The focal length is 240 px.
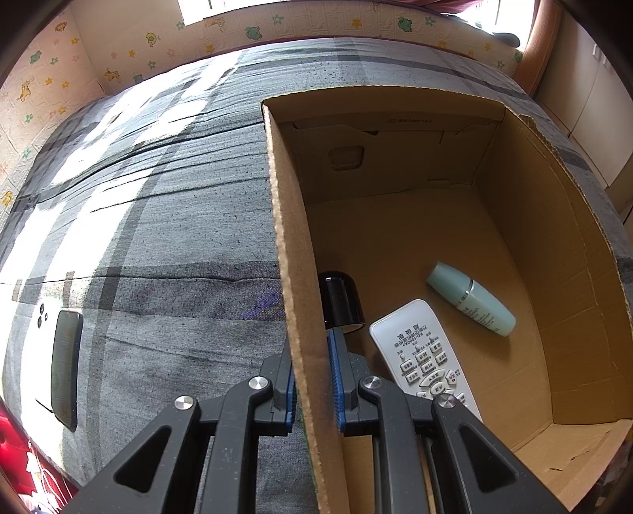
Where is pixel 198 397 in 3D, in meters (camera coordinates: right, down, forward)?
(-0.091, 0.098, 0.160)

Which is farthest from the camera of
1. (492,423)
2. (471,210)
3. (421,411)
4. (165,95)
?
(165,95)

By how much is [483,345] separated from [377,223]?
144 mm

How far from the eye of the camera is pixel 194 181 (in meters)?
0.268

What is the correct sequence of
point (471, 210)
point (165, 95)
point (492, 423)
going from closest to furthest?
point (492, 423)
point (471, 210)
point (165, 95)

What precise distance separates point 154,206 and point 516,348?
1.392ft

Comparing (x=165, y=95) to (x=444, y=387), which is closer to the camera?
(x=444, y=387)

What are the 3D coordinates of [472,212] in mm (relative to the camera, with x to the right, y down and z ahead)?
(168, -64, 210)

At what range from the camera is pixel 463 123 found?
0.151 m

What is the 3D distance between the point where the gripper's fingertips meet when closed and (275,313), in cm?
6.4

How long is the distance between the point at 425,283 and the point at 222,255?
0.180 m

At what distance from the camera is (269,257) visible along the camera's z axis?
209 mm

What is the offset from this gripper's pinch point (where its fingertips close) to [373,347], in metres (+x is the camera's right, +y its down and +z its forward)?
(0.044, 0.019, 0.038)

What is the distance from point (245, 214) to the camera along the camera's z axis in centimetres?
23.3

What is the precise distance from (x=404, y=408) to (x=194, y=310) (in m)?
0.184

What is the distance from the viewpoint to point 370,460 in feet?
0.439

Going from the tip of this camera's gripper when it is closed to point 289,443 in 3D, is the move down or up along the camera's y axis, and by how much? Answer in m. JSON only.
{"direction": "down", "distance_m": 0.086}

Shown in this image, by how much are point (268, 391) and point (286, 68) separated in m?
0.624

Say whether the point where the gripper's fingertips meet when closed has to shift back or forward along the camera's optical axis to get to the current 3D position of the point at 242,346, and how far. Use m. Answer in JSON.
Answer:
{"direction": "forward", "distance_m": 0.047}

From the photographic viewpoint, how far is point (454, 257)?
0.633 ft

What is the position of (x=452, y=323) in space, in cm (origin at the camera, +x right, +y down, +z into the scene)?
(11.2, 4.0, 17.0)

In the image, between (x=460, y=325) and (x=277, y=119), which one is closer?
(x=277, y=119)

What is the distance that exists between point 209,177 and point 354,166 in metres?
0.183

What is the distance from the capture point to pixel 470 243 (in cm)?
19.7

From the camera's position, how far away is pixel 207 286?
0.202 m

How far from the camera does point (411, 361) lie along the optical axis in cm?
14.1
